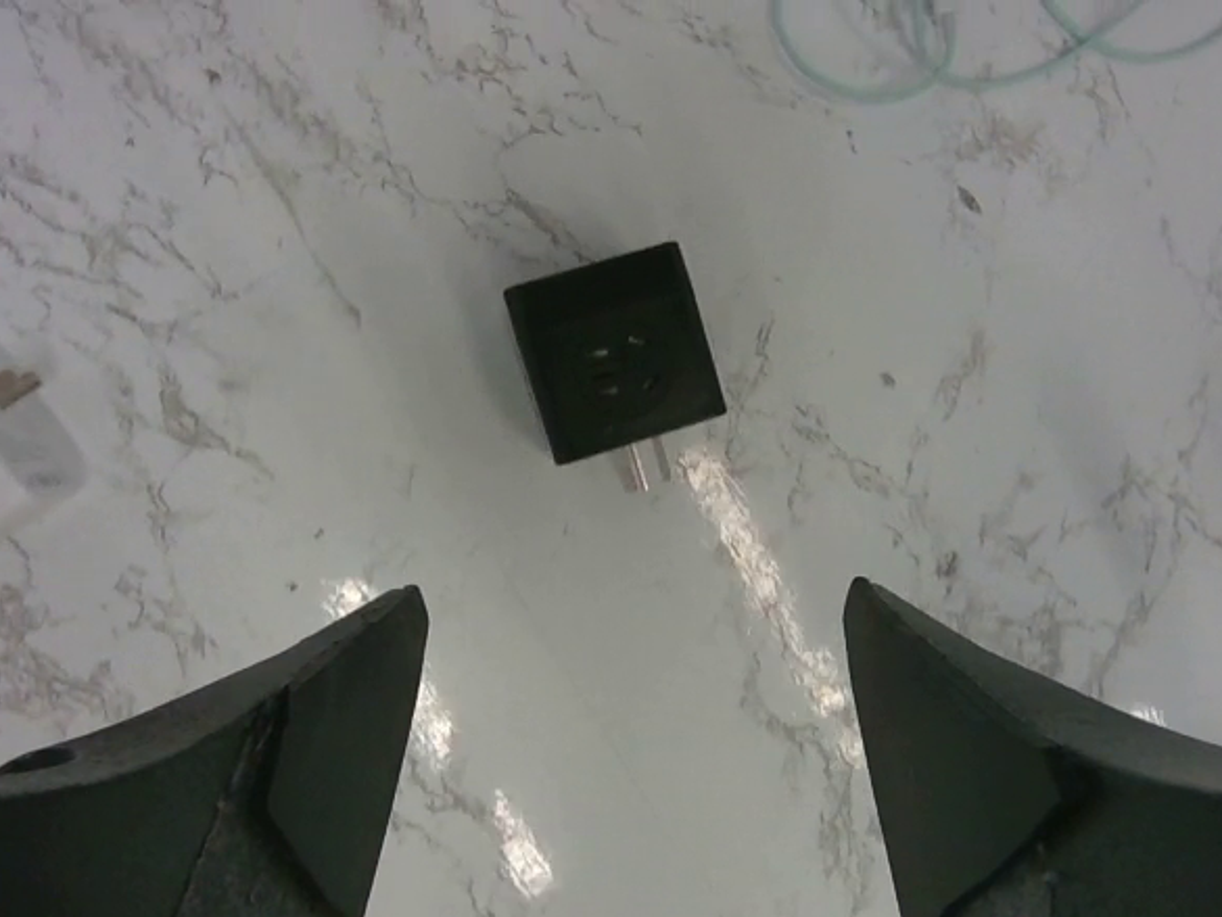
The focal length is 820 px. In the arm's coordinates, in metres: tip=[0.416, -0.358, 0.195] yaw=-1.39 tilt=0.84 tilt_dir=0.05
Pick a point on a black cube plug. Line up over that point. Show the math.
Black cube plug: pixel (617, 356)
Spot straight below the gripper: (572, 528)
Gap right in the image ≈ 0.011 m
Gap up in the image ≈ 0.059 m
Image right, in the arm's axes = (cos(yaw), sin(yaw)) = (cos(-1.39), sin(-1.39)) = (0.180, -0.984)
Image up, in the arm's axes = (-sin(yaw), cos(yaw)) = (0.984, 0.180)
Move = gap right × image right + gap up × image up = 0.011 × (0.180, -0.984) + 0.059 × (0.984, 0.180) = (0.060, 0.000) m
Goal = tip + move = (0.416, -0.358) + (0.060, 0.000) = (0.476, -0.358) m
Length of the move = √(0.060² + 0.000²) = 0.060 m
Lined up before the move (within 0.02 m)? 0.060 ≥ 0.02, so no
